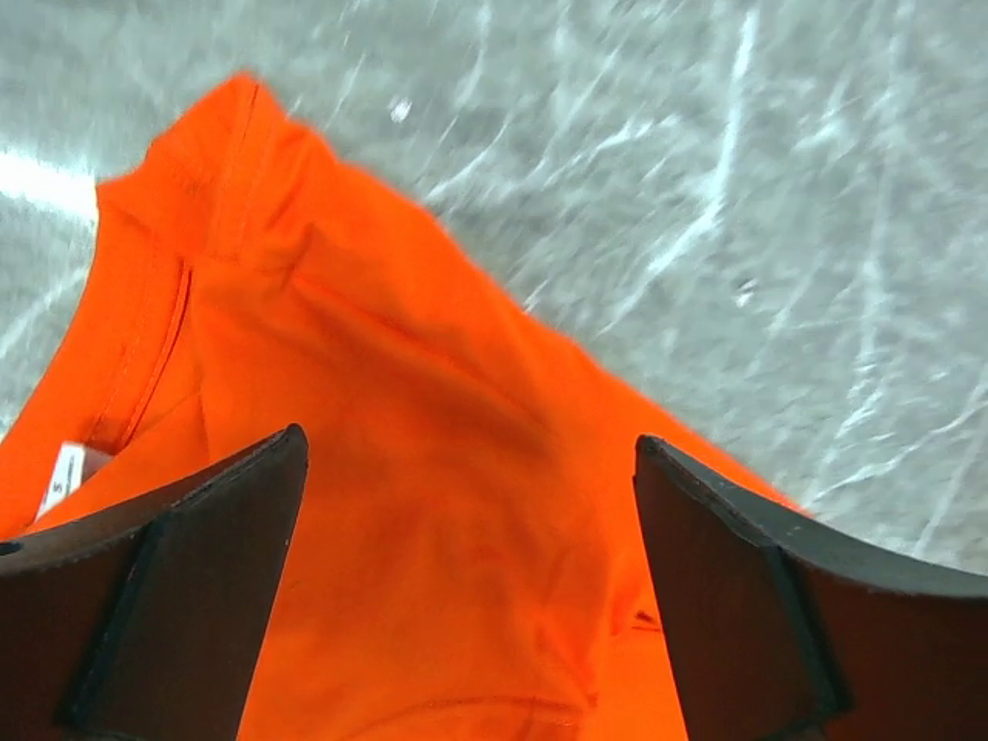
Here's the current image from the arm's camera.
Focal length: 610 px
> what depth is the orange cloth at x=465, y=598 at
(A) 0.120m
(B) 0.240m
(C) 0.060m
B
> How far left or right should I steer the arm to line up with the orange cloth at x=465, y=598 (m)?
Left 0.005m
